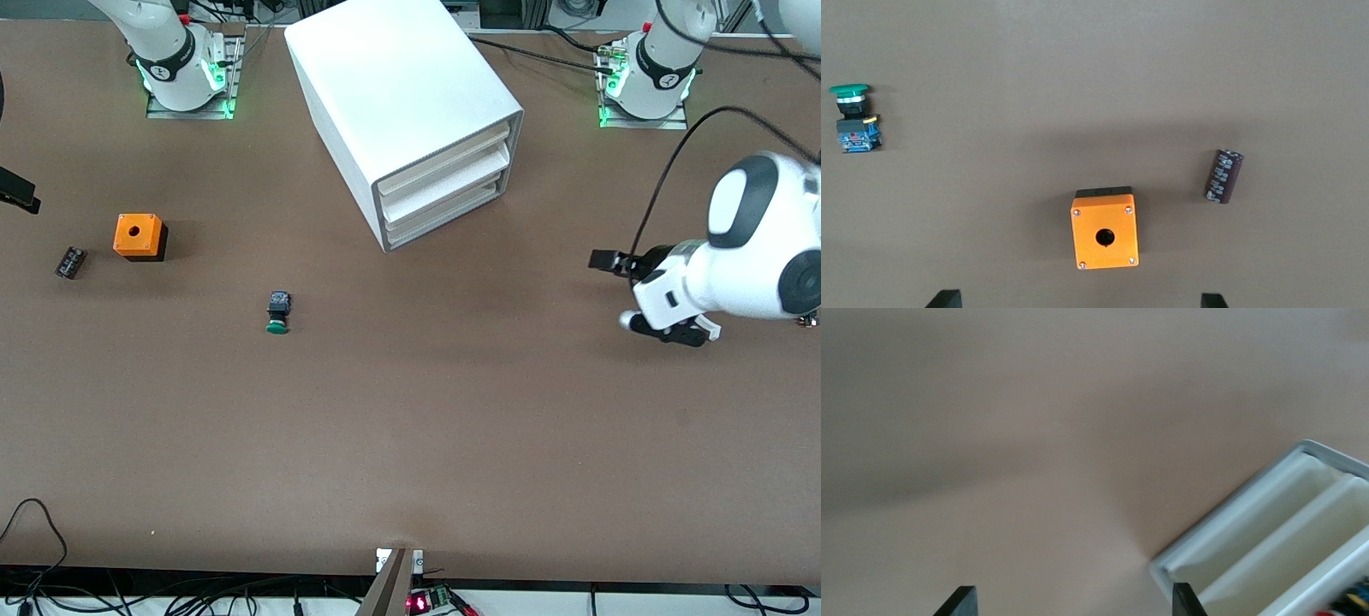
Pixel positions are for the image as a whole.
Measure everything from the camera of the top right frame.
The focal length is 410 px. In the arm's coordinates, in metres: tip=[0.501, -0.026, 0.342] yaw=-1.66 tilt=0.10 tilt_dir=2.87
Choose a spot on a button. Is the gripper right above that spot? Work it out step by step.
Button: at (852, 118)
Going straight down, the gripper lands at: (1105, 143)
Offset right in the picture ≈ -0.291 m
Offset up in the picture ≈ 0.036 m
Picture right, in the arm's axes = (cos(yaw), sin(yaw)) = (cos(-1.66), sin(-1.66)) = (-0.089, -0.996)
Picture up, in the arm's axes = (-sin(yaw), cos(yaw)) = (0.996, -0.089)
Move = offset right × picture right + offset up × picture up = -0.291 × (-0.089, -0.996) + 0.036 × (0.996, -0.089) = (0.062, 0.287) m
New position = tip + move = (0.501, -0.026) + (0.062, 0.287) = (0.563, 0.261) m
Length of the move = √(0.062² + 0.287²) = 0.294 m
Lined up (within 0.02 m)? 0.294 ≥ 0.02, so no
